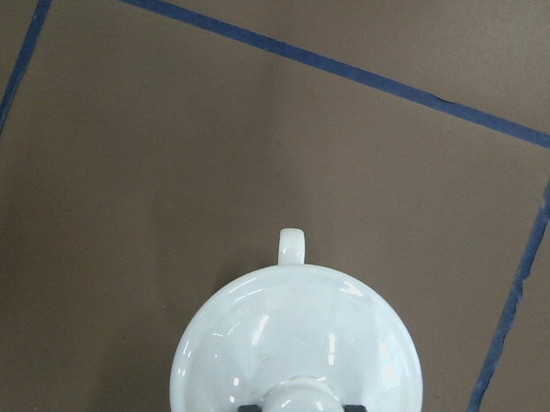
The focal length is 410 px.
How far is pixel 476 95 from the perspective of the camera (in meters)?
0.30

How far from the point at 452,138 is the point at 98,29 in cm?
27.1

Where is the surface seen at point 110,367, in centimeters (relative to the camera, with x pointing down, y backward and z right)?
(11.9, -30.2, -12.2)

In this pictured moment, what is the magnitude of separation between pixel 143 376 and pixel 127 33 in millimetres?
254

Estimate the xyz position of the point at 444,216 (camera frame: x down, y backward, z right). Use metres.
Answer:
(0.007, -0.301, 0.123)

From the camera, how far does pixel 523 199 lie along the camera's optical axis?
300 mm

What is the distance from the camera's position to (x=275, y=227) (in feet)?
0.99

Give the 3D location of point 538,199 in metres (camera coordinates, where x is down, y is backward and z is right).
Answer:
(-0.005, -0.300, 0.192)

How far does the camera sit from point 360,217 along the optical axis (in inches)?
11.86

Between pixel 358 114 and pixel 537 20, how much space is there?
14.8 cm

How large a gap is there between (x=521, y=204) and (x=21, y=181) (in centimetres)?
36.7

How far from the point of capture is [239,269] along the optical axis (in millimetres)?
302

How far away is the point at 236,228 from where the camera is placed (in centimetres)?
30.2

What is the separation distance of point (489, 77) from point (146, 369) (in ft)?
1.08

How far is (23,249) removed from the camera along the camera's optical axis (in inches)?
11.94

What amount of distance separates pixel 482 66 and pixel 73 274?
1.102 ft

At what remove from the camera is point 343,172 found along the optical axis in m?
0.30

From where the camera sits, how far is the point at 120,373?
0.30 meters
